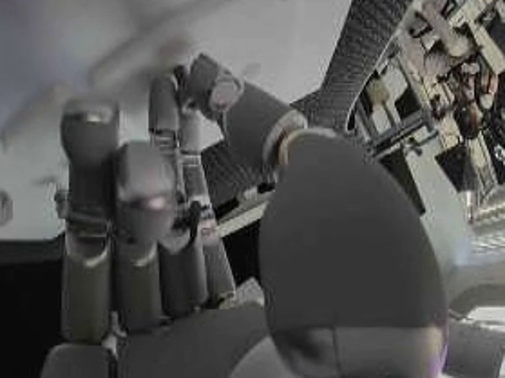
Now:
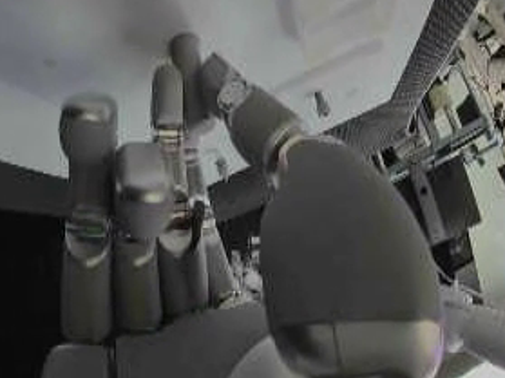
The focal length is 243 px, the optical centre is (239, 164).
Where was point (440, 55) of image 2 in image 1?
[390, 22]
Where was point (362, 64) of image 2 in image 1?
[261, 15]
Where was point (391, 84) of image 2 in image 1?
[321, 61]
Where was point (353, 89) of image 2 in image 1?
[256, 67]
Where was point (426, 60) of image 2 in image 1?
[370, 28]
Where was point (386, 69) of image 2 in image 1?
[309, 33]
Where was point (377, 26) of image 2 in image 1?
out of view
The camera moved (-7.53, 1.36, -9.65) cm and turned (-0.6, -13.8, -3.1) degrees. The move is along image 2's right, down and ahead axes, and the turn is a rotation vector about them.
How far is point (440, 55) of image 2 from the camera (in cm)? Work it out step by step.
Match in image 1: (390, 22)
Lens distortion: too large to triangulate
Depth by eye: about 25.3 cm
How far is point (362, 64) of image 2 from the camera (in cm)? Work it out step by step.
Match in image 1: (261, 15)
Lens distortion: too large to triangulate
Depth by eye: about 21.0 cm
